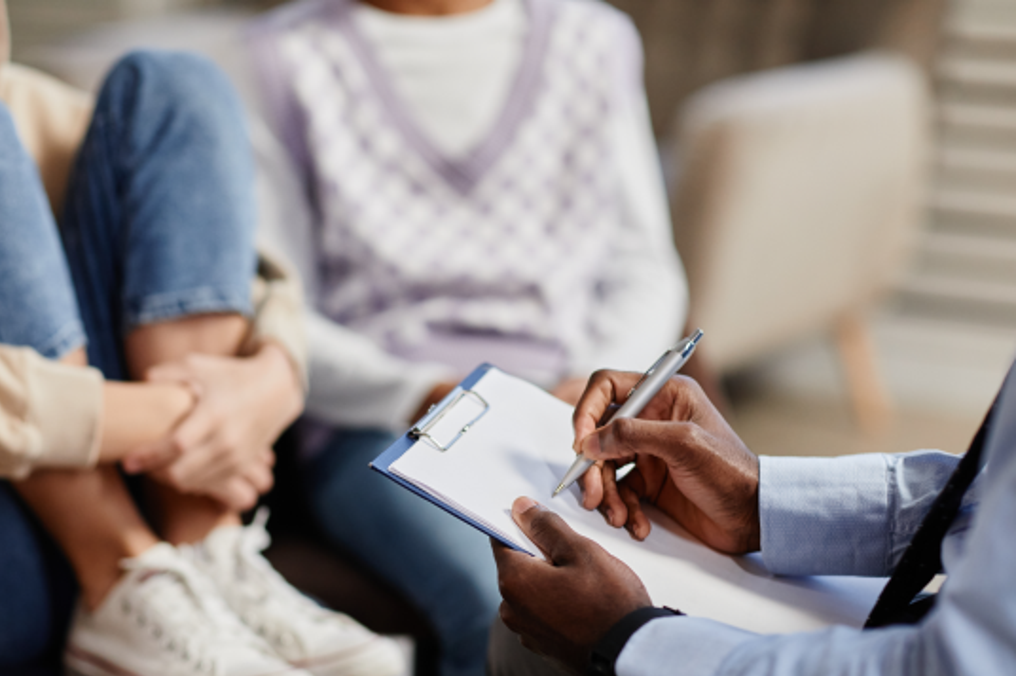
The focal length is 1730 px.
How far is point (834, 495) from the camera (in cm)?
102.0
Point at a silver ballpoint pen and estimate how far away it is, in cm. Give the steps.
Pixel: (639, 396)
Opposite edges: (552, 495), (700, 330)
Size in pixels = √((700 − 552)² + (495 − 330)²) = 222 px
Real size ≈ 12.8 cm
Distance = focal length × real size / size in pixels = 1730 × 12.8 / 222 = 99.7 cm
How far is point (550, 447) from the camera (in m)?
1.04
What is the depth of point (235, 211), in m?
1.25
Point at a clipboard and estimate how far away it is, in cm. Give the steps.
Pixel: (539, 459)
Opposite edges: (414, 425), (857, 625)
Size in pixels = √((857 − 414)² + (625 − 425)²) = 486 px
Real size ≈ 28.2 cm
Distance = focal length × real size / size in pixels = 1730 × 28.2 / 486 = 100.4 cm
